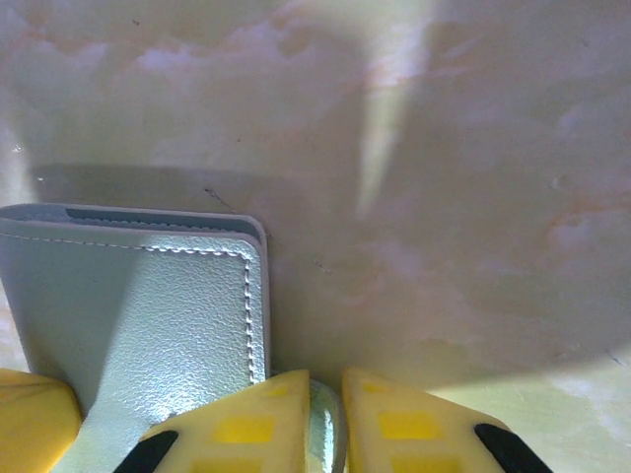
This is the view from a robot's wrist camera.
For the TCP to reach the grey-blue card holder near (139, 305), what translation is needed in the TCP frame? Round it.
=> Travel 4 centimeters to the left, 2 centimeters up and 0 centimeters forward.
